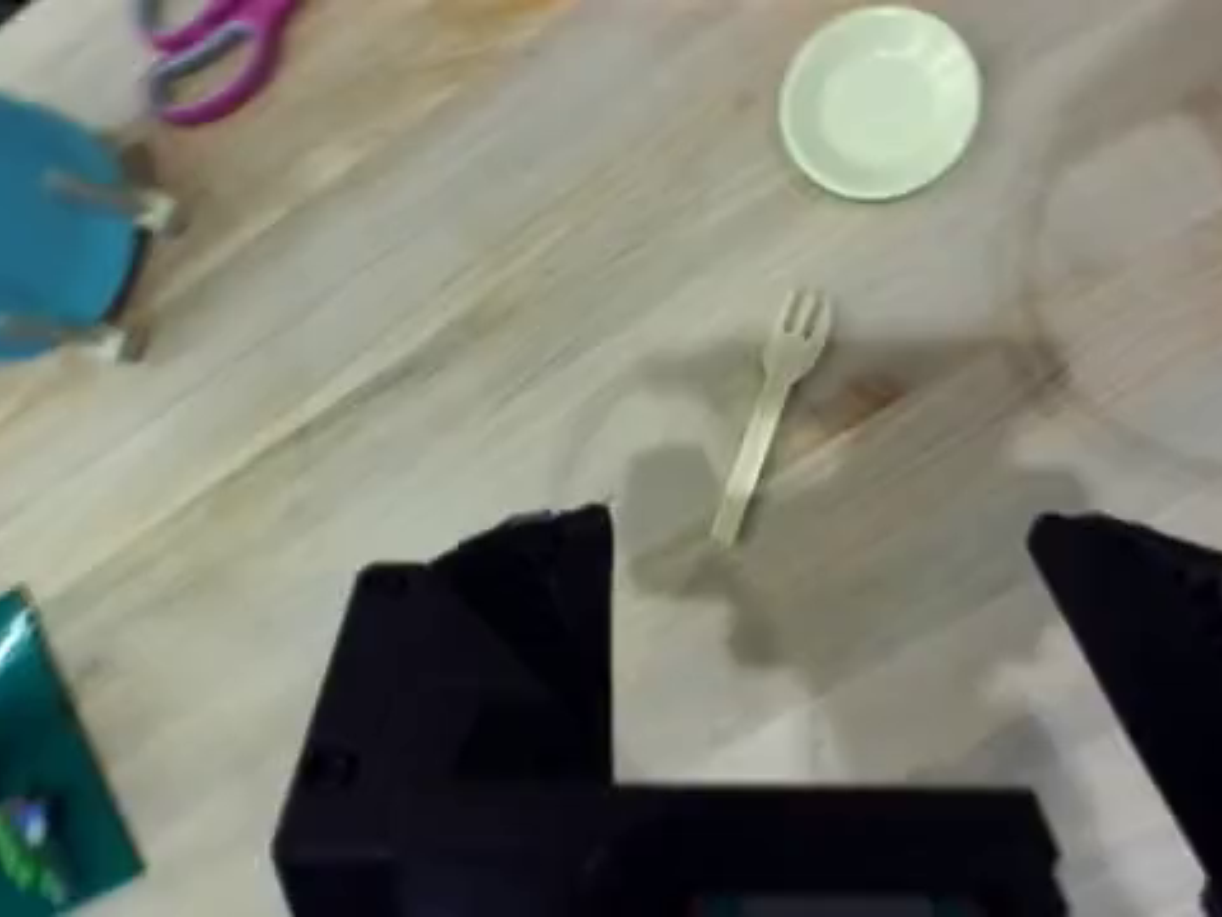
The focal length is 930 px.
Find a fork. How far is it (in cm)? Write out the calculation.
Location: (800, 334)
Endpoints: (713, 524), (817, 295)
Size in the image = √((817 − 713)² + (524 − 295)²) = 252 px
True size ≈ 10.9 cm
Depth = focal length × true size ÷ size in the image = 930 × 10.9 ÷ 252 = 40.2 cm
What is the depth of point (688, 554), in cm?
41.2
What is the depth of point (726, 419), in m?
0.41
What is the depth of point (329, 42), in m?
0.45
